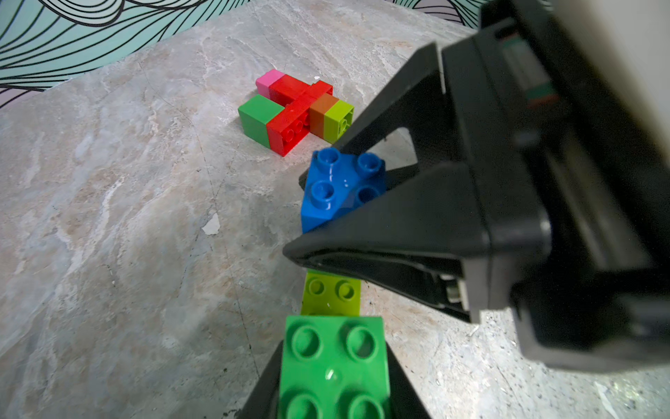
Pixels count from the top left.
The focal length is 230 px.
depth of point (x=307, y=135) ... 28 cm
depth at point (x=103, y=342) ... 16 cm
range to point (x=114, y=197) ... 22 cm
range to the blue brick near (x=341, y=185) ... 9 cm
the lime brick near (x=331, y=291) distance from lens ... 12 cm
distance camera to the green brick near (x=333, y=366) ... 7 cm
straight-line distance point (x=103, y=342) to the lime brick near (x=331, y=291) ... 17 cm
less depth (point (x=326, y=372) vs point (x=192, y=354)) ... point (x=326, y=372)
